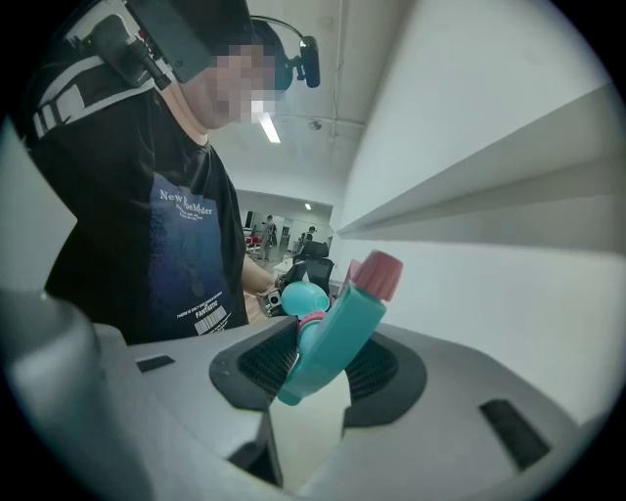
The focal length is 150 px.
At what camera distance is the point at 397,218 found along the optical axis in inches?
33.52

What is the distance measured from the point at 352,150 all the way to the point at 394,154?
8.308 ft

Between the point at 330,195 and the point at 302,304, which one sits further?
the point at 330,195

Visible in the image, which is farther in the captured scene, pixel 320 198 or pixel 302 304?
pixel 320 198

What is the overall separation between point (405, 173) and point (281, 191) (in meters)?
3.521

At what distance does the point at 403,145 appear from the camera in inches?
20.85

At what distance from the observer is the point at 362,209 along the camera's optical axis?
1.156 metres

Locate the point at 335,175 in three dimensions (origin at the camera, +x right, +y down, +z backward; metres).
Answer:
(0.446, -1.788, -3.500)

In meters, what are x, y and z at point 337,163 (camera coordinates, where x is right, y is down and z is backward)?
(0.502, -2.014, -3.306)

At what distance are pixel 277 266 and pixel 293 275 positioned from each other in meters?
1.817

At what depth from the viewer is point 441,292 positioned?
40.4cm

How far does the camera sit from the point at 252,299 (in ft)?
7.372

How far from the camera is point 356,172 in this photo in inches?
74.66

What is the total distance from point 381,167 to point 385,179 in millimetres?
161

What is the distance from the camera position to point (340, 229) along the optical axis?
2512 mm

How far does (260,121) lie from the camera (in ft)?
5.907

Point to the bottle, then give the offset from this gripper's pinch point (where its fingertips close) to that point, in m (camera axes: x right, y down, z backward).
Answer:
(302, 299), offset (-0.018, 0.040, -0.139)

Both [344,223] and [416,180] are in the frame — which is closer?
[416,180]
